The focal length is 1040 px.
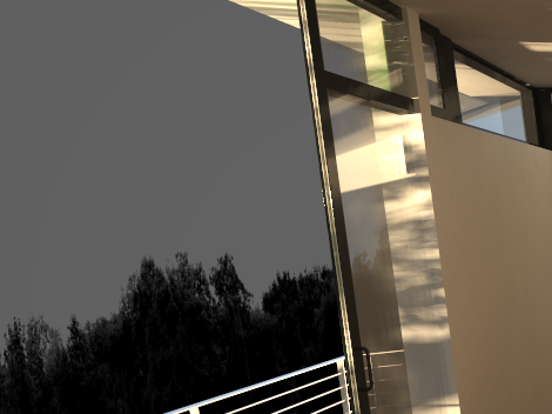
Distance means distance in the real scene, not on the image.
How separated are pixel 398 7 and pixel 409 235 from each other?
43.0 inches

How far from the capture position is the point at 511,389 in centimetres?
562

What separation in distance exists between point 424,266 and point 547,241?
2.55 meters

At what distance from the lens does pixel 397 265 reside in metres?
4.41

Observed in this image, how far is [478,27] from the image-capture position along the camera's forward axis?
5.33m

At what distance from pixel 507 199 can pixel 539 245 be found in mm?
756

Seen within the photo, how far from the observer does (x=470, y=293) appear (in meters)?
5.18

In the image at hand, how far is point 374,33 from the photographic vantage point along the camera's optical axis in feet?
15.0

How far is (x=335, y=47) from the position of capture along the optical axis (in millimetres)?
4150

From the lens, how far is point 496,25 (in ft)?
17.2

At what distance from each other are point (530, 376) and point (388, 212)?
85.7 inches

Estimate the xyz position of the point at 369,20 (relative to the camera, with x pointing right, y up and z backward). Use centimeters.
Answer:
(40, 80, -453)

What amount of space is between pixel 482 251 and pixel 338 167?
175 cm

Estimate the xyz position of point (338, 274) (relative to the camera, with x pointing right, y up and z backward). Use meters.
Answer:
(0.23, -0.25, -3.88)

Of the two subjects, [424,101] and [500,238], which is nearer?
[424,101]

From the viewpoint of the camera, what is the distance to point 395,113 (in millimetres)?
4658

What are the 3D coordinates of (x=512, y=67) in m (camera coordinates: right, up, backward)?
(1.53, 0.92, -6.69)

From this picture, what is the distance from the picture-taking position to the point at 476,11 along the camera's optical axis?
193 inches

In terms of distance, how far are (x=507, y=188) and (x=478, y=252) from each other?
2.93ft
